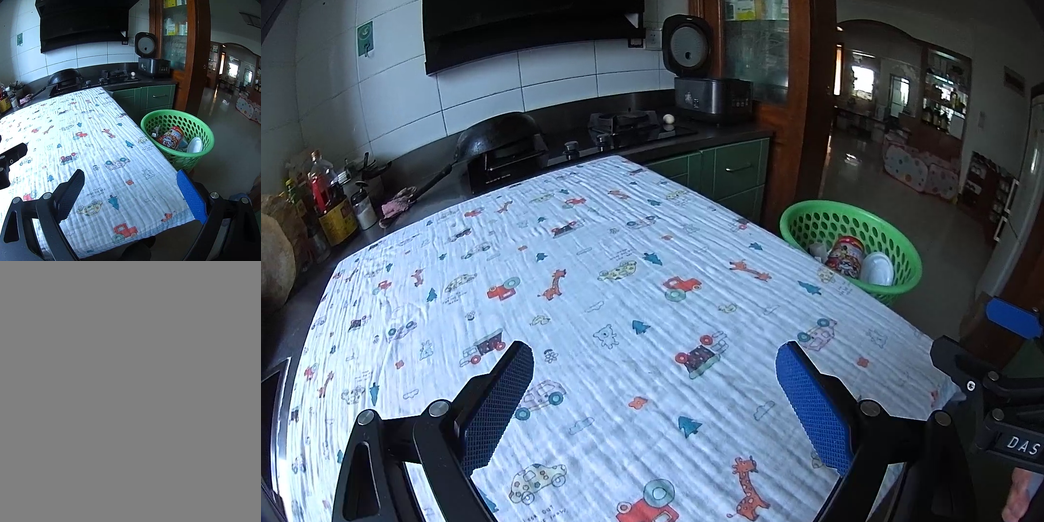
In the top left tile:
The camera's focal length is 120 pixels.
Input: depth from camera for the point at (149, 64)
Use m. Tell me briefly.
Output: Somewhere near 1.031 m.
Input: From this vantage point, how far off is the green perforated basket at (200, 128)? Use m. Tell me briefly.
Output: About 0.453 m.
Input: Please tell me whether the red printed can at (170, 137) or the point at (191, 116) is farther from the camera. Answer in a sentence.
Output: The point at (191, 116) is farther.
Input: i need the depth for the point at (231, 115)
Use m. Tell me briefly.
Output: Around 2.321 m.
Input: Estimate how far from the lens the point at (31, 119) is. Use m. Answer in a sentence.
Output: Its depth is about 0.446 m.
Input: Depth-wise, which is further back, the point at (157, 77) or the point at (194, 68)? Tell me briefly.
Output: The point at (157, 77).
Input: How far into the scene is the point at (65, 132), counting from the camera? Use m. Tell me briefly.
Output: Maybe 0.357 m.
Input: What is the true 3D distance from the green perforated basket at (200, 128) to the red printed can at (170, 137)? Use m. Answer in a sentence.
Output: The distance is about 0.176 m.
